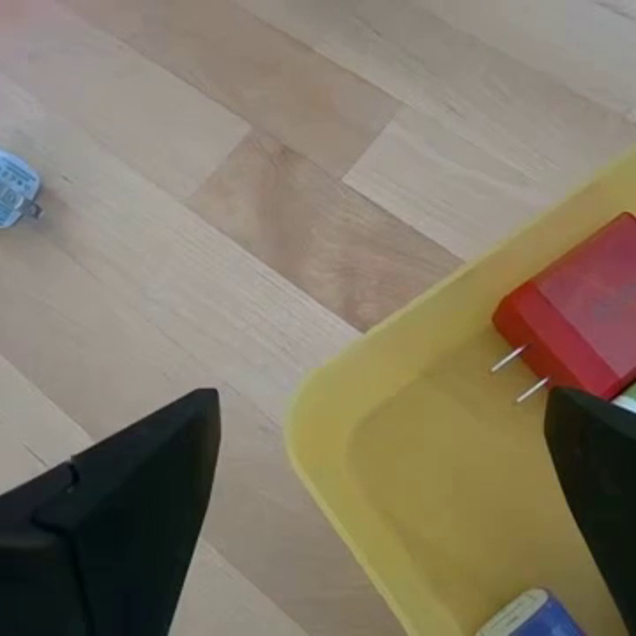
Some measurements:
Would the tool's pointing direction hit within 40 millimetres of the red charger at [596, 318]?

No.

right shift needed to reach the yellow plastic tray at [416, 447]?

Yes.

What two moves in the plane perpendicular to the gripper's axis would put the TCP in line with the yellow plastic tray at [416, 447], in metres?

Right by 0.016 metres, down by 0.059 metres.

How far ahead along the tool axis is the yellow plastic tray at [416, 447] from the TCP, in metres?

Roughly 0.079 metres.

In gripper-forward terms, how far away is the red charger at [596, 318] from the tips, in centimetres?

Roughly 7.5 centimetres.

